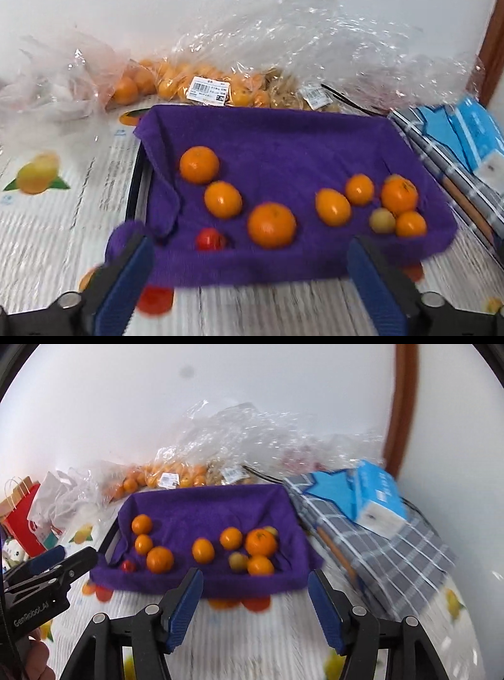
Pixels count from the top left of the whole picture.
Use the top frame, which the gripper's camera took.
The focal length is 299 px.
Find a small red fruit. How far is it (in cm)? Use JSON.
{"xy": [210, 240], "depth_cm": 23.4}
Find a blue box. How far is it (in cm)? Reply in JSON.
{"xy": [481, 138], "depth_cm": 34.9}
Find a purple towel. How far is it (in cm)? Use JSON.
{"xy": [293, 134], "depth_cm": 39.0}
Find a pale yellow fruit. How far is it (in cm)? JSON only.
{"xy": [383, 221], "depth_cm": 27.5}
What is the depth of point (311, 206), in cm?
30.6
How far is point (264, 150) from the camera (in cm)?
36.6
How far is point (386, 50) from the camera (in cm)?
47.9
